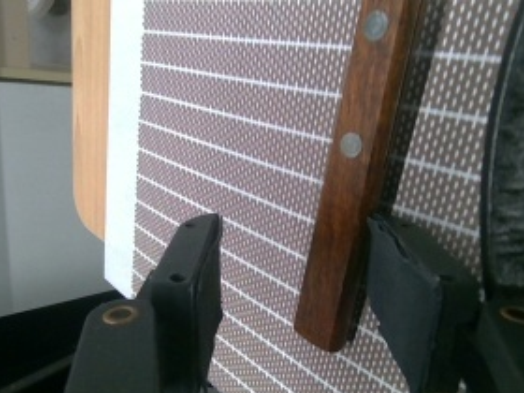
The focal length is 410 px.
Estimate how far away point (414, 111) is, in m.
0.101
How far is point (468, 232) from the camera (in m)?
0.097
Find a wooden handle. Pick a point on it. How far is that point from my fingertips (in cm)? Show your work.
Where the fingertips would meet: at (289, 251), depth ≈ 11.4 cm
Wooden handle: at (378, 51), depth ≈ 7.9 cm
Ahead = object depth - fingertip depth = 7.9 - 11.4 = -3.5 cm
Right of the fingertips ≈ 1.5 cm
Down from the fingertips ≈ -4.1 cm
Straight-line distance = √(ahead² + right² + down²) = √((-3.5)² + 1.5² + (-4.1)²) = 5.6 cm
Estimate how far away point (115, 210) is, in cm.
21.9
